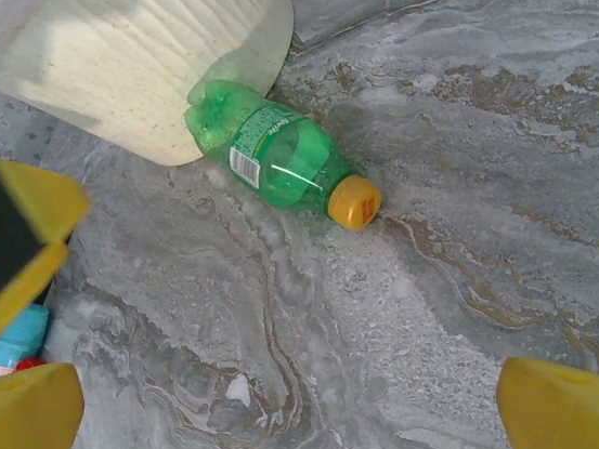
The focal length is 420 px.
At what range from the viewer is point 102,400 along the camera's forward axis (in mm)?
351

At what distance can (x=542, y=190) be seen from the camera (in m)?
0.212

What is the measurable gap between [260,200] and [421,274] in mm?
142

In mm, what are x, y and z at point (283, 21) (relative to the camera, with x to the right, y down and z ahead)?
(-14, -176, 363)

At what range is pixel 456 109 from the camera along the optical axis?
25.5 cm

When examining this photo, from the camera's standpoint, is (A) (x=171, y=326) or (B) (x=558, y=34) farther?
(A) (x=171, y=326)

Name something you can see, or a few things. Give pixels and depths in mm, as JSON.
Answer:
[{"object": "cyan stick", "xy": [16, 342], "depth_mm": 411}, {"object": "bin", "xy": [144, 61], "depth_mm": 291}]

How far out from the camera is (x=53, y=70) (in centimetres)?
27.7

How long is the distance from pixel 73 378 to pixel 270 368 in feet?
0.616

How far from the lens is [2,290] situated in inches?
5.31

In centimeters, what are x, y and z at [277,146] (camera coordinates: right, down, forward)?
(-1.3, -4.7, 25.3)

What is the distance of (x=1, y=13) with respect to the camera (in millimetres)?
228

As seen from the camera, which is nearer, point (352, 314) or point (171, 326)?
point (352, 314)

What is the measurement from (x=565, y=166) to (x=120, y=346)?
1.155ft

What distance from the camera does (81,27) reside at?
258mm

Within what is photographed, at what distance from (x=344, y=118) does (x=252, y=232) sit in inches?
4.23

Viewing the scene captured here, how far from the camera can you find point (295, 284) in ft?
0.916
